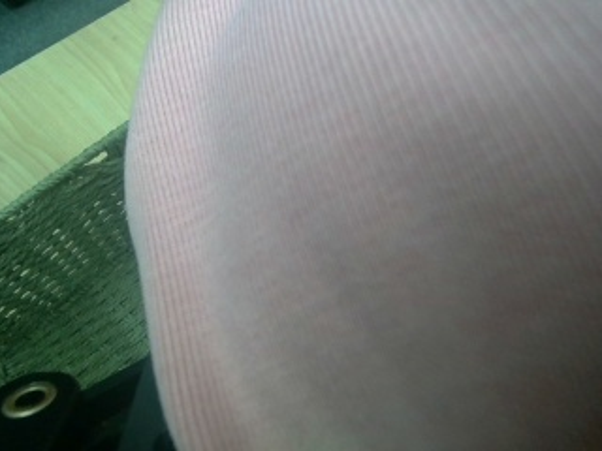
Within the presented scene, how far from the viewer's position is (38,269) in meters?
0.248

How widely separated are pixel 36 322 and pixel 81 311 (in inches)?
1.17

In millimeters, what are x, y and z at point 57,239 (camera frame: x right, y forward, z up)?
(-148, 244, -9)

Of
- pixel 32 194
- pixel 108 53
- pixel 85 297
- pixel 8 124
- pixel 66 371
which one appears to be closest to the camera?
pixel 32 194

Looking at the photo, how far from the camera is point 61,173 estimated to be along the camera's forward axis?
8.44 inches

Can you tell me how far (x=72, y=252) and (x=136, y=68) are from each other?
0.751ft

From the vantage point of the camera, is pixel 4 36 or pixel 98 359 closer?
pixel 98 359

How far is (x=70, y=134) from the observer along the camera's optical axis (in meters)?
0.373

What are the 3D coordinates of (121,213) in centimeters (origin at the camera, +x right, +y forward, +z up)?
(-12.4, 27.7, 0.8)

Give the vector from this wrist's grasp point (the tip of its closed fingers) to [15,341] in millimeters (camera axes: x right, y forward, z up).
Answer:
(-206, 166, -73)

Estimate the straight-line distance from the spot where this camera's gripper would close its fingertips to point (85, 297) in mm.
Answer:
254

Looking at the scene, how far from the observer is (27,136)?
0.371m

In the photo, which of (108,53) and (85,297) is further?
(108,53)

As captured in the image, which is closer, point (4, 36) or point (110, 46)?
point (110, 46)

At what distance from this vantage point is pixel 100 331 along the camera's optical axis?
0.948 ft

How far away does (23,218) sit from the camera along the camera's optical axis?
212 millimetres

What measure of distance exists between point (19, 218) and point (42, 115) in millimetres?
220

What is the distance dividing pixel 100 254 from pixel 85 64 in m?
0.232

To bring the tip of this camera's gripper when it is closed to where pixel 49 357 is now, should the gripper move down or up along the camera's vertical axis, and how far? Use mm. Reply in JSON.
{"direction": "down", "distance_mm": 84}

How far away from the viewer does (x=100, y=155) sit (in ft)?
0.759

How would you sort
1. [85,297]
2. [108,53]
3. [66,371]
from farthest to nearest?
1. [108,53]
2. [85,297]
3. [66,371]

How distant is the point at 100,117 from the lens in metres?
0.382

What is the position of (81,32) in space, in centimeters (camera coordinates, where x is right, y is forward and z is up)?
(-23.5, 42.9, 20.7)

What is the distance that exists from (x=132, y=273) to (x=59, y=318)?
0.196 ft

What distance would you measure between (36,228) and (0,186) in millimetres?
172

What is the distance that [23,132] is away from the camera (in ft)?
1.222
